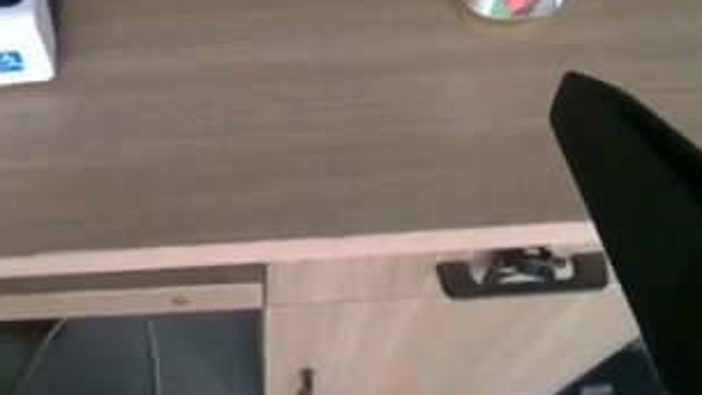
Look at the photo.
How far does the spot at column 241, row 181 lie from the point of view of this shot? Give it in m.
0.430 m.
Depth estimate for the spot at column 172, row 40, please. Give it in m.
0.470 m.
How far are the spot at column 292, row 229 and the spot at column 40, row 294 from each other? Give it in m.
0.199 m.
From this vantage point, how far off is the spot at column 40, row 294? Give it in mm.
494 mm.
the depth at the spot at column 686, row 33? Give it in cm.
51.8 cm.
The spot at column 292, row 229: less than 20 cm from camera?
No.
